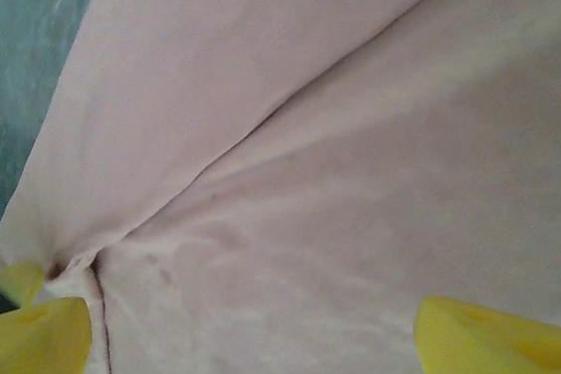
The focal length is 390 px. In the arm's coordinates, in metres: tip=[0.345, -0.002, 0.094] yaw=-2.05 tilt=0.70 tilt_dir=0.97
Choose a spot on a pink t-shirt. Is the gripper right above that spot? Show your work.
Pink t-shirt: at (326, 132)
Spot straight below the gripper: (379, 206)
Offset right in the image ≈ -0.024 m
Offset up in the image ≈ 0.024 m
Image right, in the arm's axes = (cos(yaw), sin(yaw)) = (cos(-2.05), sin(-2.05)) = (-0.461, -0.887)
Image up, in the arm's axes = (-sin(yaw), cos(yaw)) = (0.887, -0.461)
Move = offset right × image right + offset up × image up = -0.024 × (-0.461, -0.887) + 0.024 × (0.887, -0.461) = (0.032, 0.010) m
New position = tip + move = (0.345, -0.002) + (0.032, 0.010) = (0.377, 0.008) m
Distance to move = √(0.032² + 0.010²) = 0.034 m
Lined up (within 0.02 m)? 0.034 ≥ 0.02, so no
